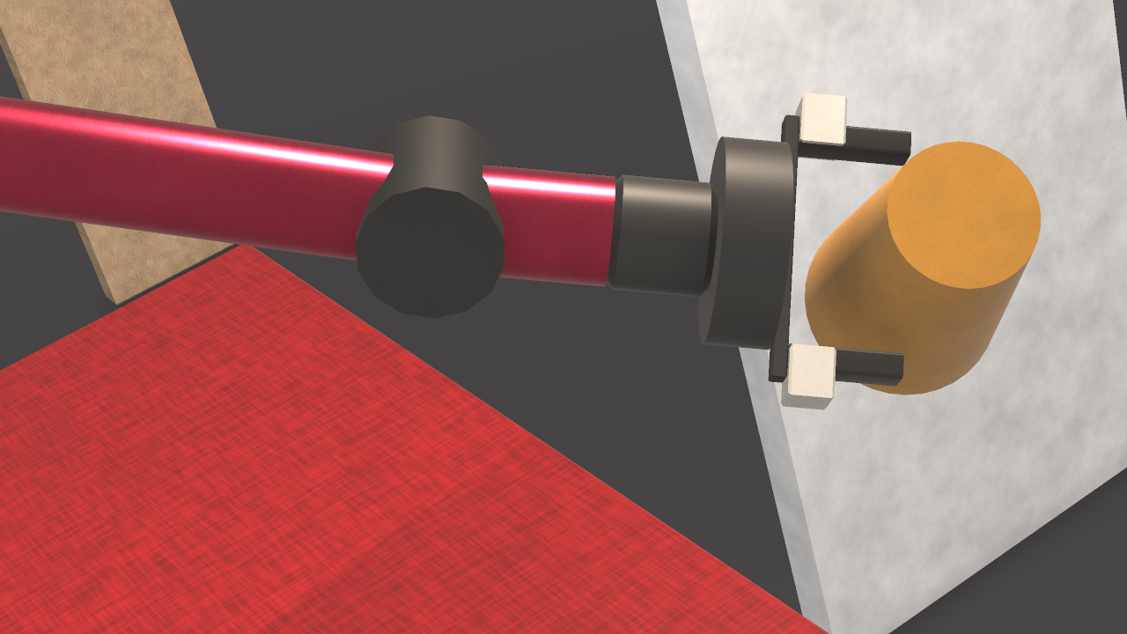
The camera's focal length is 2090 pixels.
(1) Quick one: depth of point [671, 142]?
Solution: The estimated depth of point [671, 142] from the camera is 12.1 ft.
(2) Need the closer of point [480, 317] and the cup at [927, 264] to the camera.
Solution: Comparing point [480, 317] and the cup at [927, 264], the smaller distance from the camera belongs to the cup at [927, 264].
(3) What's the camera-distance offset of point [534, 142] beyond point [715, 205]?
Solution: The range offset of point [534, 142] beyond point [715, 205] is 9.9 ft.
(4) Between point [666, 213] and point [534, 142], how far is it?
Solution: Between point [534, 142] and point [666, 213], the distance is 10.0 ft.
